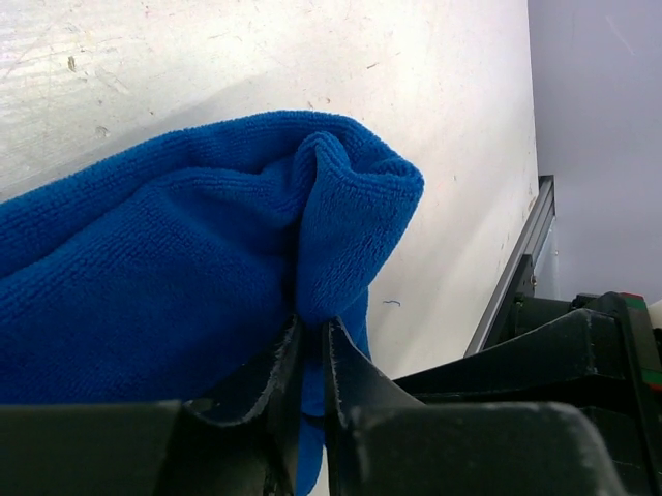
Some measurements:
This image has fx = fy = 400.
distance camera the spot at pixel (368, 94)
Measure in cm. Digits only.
23.1

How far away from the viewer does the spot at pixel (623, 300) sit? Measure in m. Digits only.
0.124

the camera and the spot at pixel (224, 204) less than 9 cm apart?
No.

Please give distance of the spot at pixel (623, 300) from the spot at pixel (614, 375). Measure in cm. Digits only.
2.7

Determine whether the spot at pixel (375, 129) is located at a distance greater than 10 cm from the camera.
Yes.

